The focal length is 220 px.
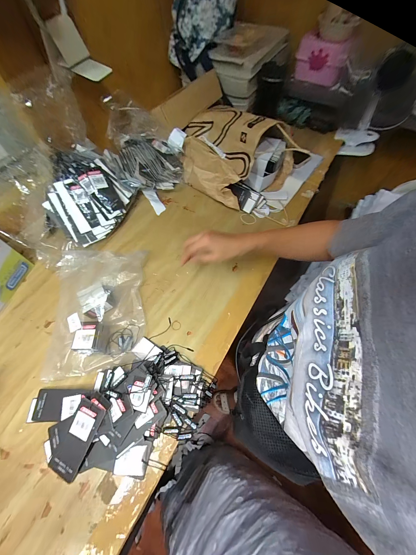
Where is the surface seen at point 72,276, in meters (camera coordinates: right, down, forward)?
(-0.308, -0.002, 0.489)

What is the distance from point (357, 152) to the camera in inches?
30.46

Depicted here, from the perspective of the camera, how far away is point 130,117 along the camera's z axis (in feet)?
1.88

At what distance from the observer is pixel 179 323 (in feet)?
1.47

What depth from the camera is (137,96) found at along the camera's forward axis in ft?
3.01

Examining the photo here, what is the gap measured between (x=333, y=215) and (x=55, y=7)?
51.80 inches

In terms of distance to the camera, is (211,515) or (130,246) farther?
(211,515)

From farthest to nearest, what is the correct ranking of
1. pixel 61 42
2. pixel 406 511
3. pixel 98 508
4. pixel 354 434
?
1. pixel 61 42
2. pixel 98 508
3. pixel 354 434
4. pixel 406 511

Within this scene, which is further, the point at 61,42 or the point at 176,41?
the point at 176,41

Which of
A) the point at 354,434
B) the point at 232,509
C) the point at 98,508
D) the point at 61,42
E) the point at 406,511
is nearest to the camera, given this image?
the point at 406,511

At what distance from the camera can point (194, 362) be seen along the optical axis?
1.339 ft

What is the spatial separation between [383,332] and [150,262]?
44.8 centimetres

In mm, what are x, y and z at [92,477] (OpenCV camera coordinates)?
(-178, 309, 326)

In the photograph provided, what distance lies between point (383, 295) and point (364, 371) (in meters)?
0.07

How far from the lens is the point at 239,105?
760 mm

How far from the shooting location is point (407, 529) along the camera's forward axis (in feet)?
0.40

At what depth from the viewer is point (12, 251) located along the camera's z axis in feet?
1.51

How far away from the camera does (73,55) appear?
486mm

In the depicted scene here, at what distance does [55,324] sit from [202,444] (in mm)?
959

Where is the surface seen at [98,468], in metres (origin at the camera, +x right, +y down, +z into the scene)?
(-0.171, 0.299, 0.331)

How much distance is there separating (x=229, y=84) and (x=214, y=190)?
0.41 metres

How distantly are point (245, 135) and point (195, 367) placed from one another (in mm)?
522

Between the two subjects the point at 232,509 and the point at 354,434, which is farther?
the point at 232,509
